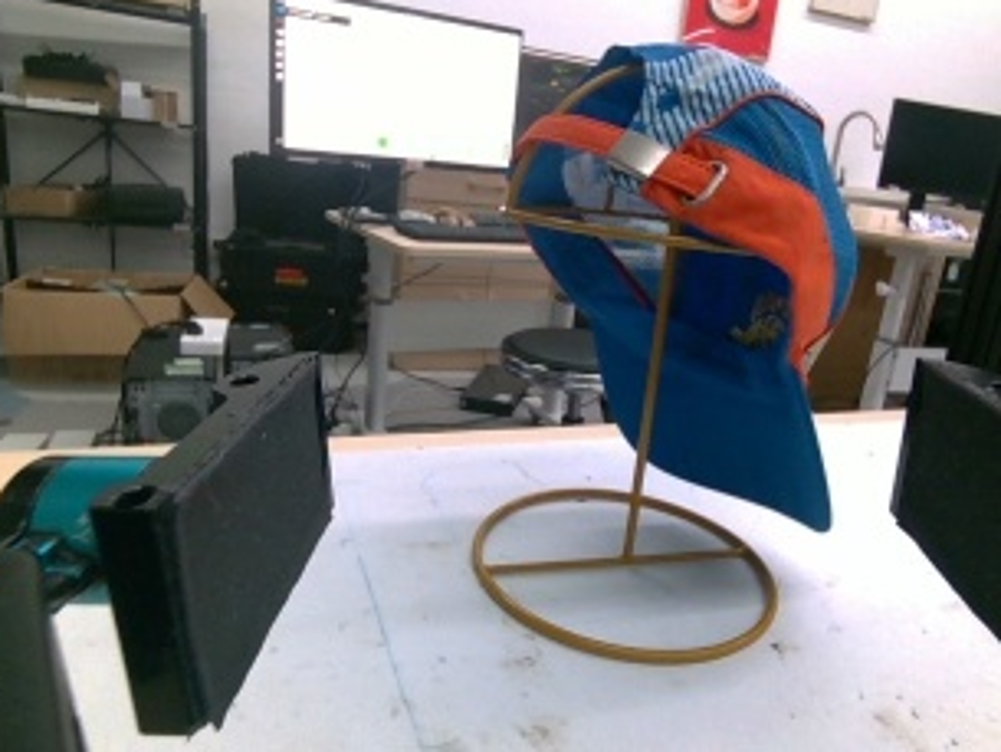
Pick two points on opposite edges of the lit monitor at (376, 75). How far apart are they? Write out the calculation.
Actual size ≈ 58.8 cm
Edges: (273, 66), (518, 89)
Apparent size = √((518 − 273)² + (89 − 66)²) = 246 px
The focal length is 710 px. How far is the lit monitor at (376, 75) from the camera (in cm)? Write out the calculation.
Distance = focal length × actual size / apparent size = 710 × 58.8 / 246 = 169.7 cm
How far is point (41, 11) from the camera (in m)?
2.572
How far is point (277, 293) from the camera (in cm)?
270.1
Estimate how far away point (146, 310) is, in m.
2.208
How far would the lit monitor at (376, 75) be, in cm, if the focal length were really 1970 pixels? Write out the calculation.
Distance = focal length × actual size / apparent size = 1970 × 58.8 / 246 = 470.9 cm
